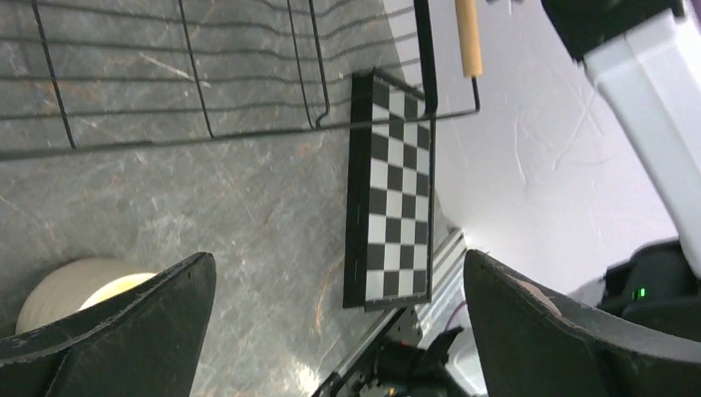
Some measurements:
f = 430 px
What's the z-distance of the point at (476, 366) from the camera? 0.468 m
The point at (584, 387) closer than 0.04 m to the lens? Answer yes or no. no
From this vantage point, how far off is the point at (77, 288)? 0.273 m
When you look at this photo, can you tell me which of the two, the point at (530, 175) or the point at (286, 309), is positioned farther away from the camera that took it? the point at (530, 175)
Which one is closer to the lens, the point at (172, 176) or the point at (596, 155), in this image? the point at (172, 176)
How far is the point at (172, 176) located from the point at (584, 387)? 0.379 m
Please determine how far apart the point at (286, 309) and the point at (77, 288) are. 0.246 m
